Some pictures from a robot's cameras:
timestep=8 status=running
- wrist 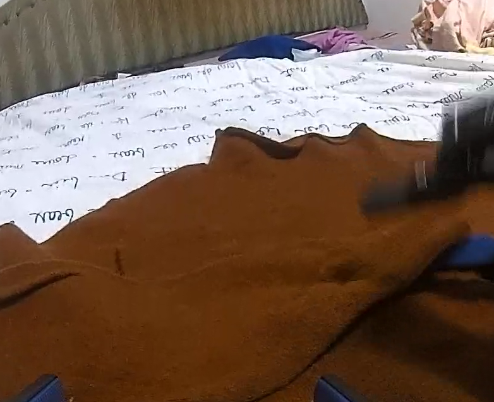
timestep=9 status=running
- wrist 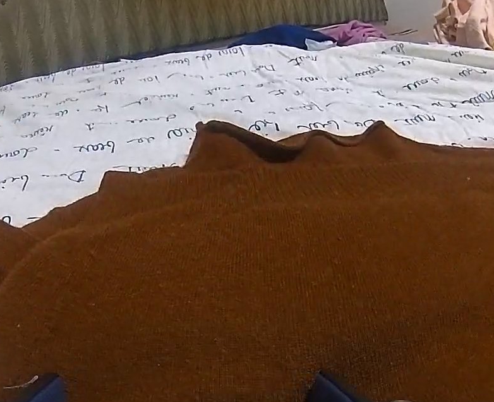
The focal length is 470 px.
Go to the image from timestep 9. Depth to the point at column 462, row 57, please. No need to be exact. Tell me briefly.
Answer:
Around 66 cm.
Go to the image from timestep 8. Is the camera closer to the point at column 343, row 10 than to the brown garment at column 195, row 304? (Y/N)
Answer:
N
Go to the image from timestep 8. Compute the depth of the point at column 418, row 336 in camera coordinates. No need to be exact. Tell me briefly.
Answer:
The camera is 19 cm from the point at column 418, row 336.
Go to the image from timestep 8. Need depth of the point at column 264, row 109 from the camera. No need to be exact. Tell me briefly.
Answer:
Maybe 57 cm.
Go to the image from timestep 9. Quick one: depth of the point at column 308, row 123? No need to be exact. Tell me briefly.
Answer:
Roughly 41 cm.
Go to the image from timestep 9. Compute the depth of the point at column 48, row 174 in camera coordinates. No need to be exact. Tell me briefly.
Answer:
It's roughly 34 cm from the lens.
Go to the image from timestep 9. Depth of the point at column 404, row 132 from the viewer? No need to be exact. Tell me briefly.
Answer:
I'd estimate 39 cm.
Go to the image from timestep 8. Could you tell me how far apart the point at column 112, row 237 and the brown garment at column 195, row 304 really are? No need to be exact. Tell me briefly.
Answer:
I'd say 10 cm.
